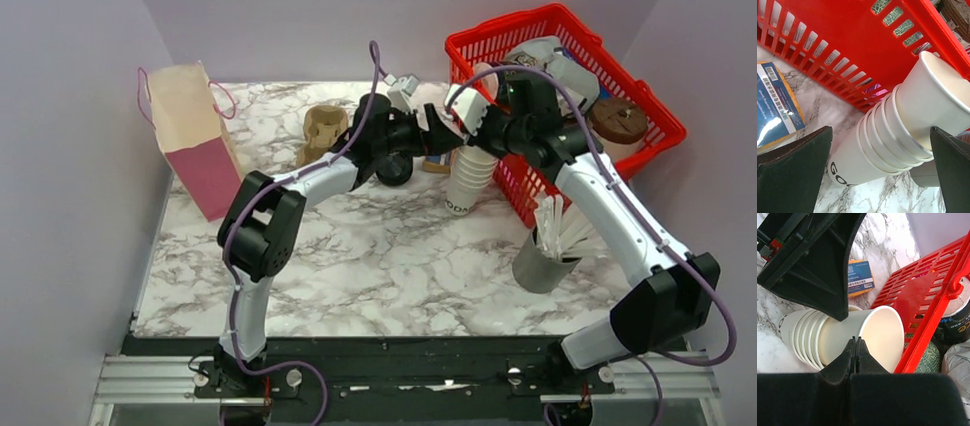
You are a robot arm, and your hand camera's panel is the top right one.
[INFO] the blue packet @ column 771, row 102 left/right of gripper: Left
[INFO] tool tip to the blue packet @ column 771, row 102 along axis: 6.7cm
